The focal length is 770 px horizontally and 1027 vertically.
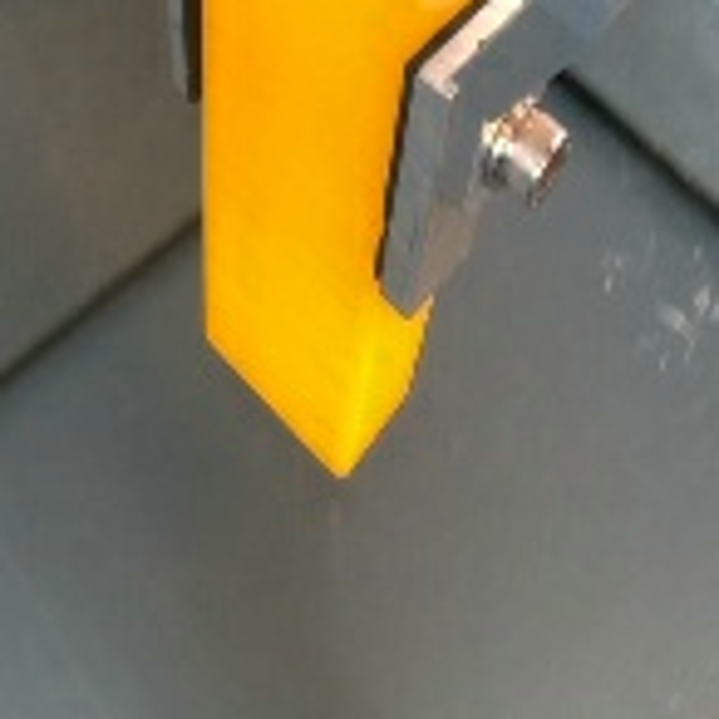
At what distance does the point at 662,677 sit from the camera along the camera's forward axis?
9.10 inches

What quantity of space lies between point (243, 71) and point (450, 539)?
0.424 feet

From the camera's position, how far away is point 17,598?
0.203 meters

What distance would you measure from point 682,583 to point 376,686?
0.097 meters

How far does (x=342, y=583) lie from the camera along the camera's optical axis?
223 millimetres

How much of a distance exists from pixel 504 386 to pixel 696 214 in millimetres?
107

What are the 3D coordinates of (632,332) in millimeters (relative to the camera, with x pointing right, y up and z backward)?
(94, 7, -281)

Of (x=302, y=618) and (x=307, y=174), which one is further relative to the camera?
(x=302, y=618)

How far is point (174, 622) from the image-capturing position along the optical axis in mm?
209

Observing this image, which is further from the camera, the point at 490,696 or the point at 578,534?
the point at 578,534

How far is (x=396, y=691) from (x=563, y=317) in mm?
118

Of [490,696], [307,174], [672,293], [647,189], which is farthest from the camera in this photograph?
[647,189]

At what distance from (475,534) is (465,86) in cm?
14.5

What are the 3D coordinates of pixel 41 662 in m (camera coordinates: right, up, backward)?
(-0.084, -0.060, -0.198)

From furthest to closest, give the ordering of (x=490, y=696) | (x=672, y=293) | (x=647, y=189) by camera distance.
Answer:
1. (x=647, y=189)
2. (x=672, y=293)
3. (x=490, y=696)

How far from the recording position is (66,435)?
225mm

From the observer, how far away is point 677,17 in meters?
0.305

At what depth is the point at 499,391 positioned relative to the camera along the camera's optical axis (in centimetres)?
26.1

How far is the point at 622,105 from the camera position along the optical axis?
1.026 ft

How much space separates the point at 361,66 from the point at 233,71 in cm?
3.2

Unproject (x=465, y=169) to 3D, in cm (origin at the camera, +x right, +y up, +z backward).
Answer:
(1.6, 2.2, -12.2)

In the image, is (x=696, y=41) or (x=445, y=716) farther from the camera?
(x=696, y=41)

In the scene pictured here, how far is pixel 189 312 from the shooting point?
0.251 meters
